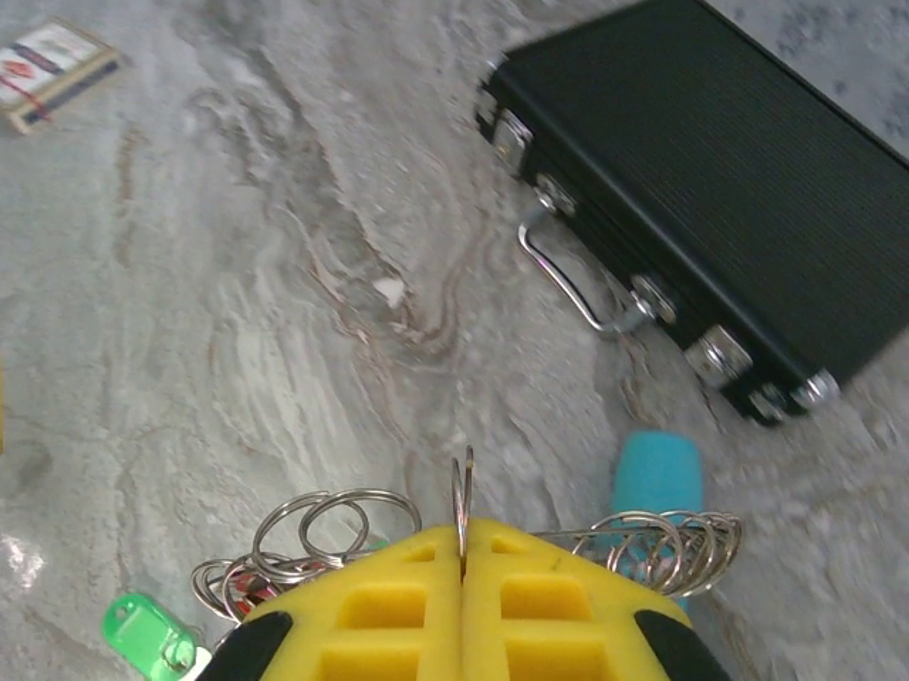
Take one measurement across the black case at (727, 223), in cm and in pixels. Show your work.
Real size ≈ 28.8 cm
Edge pixels: (510, 52), (883, 347)
Apparent size = √((883 − 510)² + (347 − 52)²) = 476 px
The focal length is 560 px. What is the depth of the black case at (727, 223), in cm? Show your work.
Distance from the camera = focal length × real size / apparent size = 560 × 28.8 / 476 = 33.9 cm
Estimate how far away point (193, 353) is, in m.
0.319
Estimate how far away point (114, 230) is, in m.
0.350
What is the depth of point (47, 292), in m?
0.326
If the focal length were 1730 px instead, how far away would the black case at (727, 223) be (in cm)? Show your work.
Distance from the camera = focal length × real size / apparent size = 1730 × 28.8 / 476 = 104.7 cm
